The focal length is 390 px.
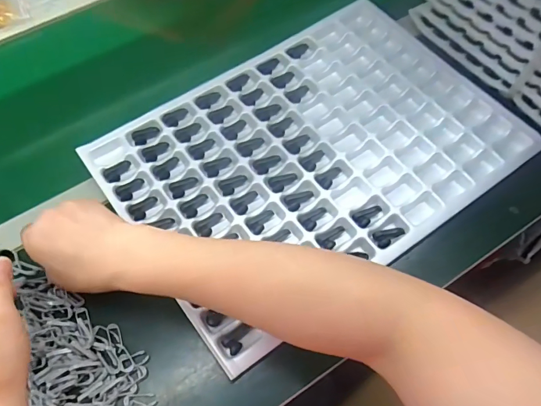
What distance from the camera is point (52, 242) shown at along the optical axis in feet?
1.07

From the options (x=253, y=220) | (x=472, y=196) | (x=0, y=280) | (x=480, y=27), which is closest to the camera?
(x=0, y=280)

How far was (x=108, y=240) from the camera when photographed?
0.34m

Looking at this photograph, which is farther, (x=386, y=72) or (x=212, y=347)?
(x=386, y=72)

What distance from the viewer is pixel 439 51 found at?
623mm

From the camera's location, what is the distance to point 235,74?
1.825 ft

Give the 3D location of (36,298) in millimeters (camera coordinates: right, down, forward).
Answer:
(-250, 101, 384)

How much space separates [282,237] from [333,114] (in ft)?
0.61

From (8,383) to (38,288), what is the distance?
0.15 m

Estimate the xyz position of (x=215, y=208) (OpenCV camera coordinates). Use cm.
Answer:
(-6.6, 0.8, 45.3)

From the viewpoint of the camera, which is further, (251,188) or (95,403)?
(251,188)

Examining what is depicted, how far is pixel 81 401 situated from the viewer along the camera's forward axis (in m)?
0.34

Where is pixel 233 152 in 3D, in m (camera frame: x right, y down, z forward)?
(-0.048, -0.059, 0.491)

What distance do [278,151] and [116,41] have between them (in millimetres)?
374

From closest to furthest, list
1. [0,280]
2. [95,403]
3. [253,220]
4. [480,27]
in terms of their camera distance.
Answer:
[0,280] < [95,403] < [253,220] < [480,27]

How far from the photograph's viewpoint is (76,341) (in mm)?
361

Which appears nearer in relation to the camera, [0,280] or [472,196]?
[0,280]

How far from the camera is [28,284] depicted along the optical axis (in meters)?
0.39

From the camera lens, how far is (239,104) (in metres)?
0.53

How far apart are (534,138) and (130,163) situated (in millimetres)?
489

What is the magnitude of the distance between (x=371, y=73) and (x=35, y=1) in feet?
1.70

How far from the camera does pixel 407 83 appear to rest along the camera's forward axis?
1.855 ft

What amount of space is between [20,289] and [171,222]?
17.6 cm
